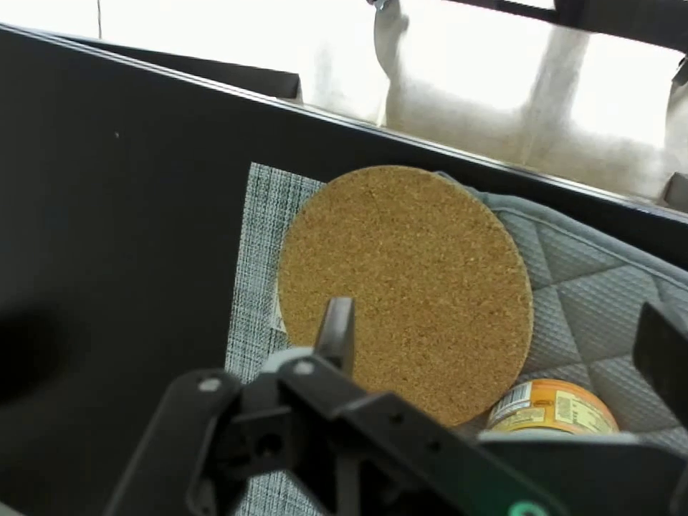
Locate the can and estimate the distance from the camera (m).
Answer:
(536,401), 0.294 m

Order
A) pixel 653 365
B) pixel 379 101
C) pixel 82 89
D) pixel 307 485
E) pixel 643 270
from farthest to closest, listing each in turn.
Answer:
pixel 379 101 > pixel 82 89 > pixel 643 270 > pixel 653 365 > pixel 307 485

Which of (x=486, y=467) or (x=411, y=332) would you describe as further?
(x=411, y=332)

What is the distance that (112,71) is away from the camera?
41.8 centimetres

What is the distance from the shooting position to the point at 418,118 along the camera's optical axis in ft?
3.655

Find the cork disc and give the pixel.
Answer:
[407, 279]

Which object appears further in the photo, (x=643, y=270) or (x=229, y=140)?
(x=229, y=140)

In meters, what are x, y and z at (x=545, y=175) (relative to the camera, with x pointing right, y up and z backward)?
(0.121, 0.050, -0.306)

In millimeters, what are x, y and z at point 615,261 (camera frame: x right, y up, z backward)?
(154, -2, -286)

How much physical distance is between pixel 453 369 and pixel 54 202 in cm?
37.1

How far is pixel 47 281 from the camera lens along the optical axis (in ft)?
1.676

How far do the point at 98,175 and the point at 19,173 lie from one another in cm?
9.0

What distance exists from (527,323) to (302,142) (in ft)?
0.629

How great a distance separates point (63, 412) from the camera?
1.821ft

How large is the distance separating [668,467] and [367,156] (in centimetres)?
28.6

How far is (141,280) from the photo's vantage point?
46.3cm

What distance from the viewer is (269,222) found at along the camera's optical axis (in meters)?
0.389

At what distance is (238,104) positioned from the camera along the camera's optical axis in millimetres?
380

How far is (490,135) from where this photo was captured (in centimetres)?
104.8
